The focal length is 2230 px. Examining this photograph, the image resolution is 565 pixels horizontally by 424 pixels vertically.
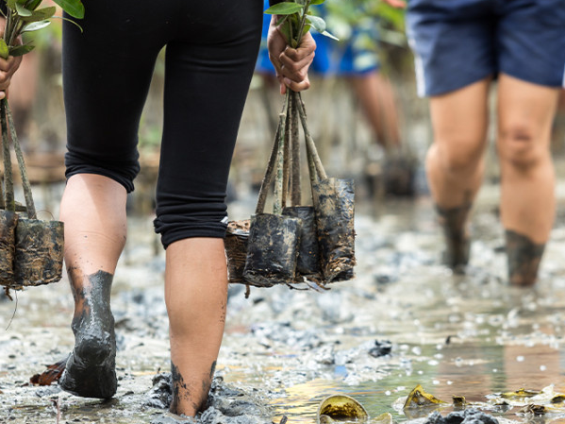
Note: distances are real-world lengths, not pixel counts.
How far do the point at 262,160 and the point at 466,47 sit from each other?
6.58 m

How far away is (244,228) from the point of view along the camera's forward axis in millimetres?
5000

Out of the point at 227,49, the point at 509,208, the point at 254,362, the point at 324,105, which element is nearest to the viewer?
the point at 227,49

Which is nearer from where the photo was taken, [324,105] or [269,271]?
[269,271]

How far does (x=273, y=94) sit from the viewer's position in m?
15.4

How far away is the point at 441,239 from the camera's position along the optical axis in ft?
32.7

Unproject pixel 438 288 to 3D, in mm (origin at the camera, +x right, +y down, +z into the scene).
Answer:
(554, 272, 7921)

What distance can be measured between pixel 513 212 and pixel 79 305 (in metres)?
3.09

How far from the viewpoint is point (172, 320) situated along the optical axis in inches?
187

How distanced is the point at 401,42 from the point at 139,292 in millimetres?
6069

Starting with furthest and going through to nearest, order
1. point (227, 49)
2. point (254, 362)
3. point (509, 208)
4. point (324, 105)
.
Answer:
1. point (324, 105)
2. point (509, 208)
3. point (254, 362)
4. point (227, 49)

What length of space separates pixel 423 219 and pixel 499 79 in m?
3.87

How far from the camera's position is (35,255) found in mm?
4743

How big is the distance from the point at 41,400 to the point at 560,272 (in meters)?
3.59

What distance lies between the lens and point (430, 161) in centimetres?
809

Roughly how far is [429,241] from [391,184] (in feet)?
9.76

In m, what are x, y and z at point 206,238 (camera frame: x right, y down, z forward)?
(-0.16, 0.06, 4.75)

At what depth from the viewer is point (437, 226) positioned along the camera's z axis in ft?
35.3

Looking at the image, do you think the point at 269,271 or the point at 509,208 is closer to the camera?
the point at 269,271

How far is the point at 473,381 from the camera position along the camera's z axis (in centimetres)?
538

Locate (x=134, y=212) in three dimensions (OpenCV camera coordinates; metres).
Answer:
(-0.78, 0.00, 11.68)

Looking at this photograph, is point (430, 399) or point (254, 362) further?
point (254, 362)

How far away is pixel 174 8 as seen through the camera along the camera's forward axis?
4.54m
